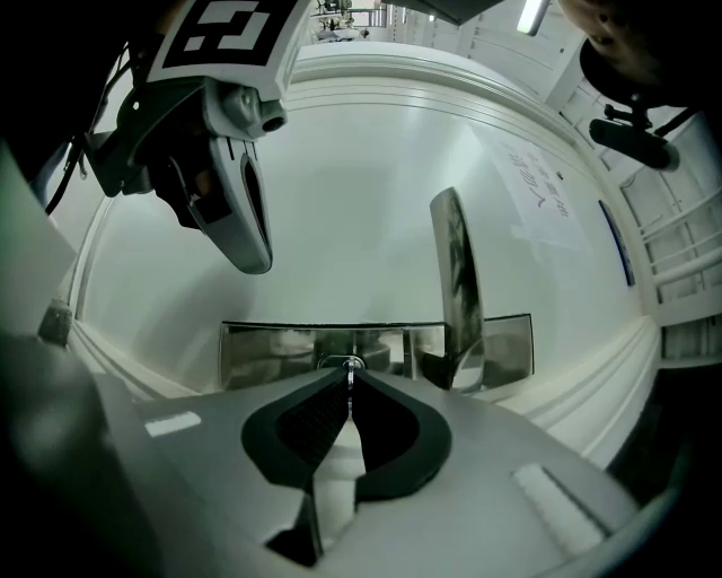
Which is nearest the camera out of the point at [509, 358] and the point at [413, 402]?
point at [413, 402]
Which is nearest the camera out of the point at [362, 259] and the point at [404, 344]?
point at [404, 344]
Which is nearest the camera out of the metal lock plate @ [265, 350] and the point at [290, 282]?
metal lock plate @ [265, 350]
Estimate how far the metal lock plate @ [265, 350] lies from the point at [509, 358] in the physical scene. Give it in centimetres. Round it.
24
